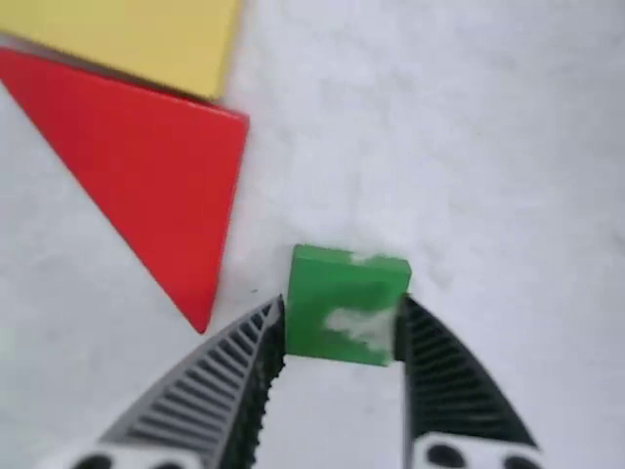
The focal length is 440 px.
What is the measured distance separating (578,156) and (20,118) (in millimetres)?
157

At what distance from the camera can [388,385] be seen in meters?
0.15

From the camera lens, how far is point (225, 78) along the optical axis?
0.11 metres

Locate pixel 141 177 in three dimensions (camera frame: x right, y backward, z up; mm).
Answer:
(-46, -118, 15)

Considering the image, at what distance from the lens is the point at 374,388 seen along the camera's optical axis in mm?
155

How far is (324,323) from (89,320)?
0.08 metres

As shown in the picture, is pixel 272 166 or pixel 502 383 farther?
pixel 502 383

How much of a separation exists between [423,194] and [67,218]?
0.355 feet

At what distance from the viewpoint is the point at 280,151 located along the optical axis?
125 mm

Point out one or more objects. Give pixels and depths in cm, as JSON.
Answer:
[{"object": "flat red triangle", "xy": [146, 166], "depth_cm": 11.7}, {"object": "thick green square", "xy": [347, 294], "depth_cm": 12.5}]

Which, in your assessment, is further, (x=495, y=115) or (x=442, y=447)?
(x=495, y=115)

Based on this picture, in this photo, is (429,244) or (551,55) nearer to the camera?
(551,55)

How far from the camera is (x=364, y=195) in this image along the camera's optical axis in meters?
0.13

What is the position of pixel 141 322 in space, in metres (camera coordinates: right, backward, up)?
(-0.058, -0.150, -0.030)

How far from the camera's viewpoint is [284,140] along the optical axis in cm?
12.4

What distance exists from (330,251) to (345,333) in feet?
0.08

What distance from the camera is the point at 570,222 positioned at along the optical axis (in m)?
0.13

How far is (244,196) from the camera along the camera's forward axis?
0.13 m
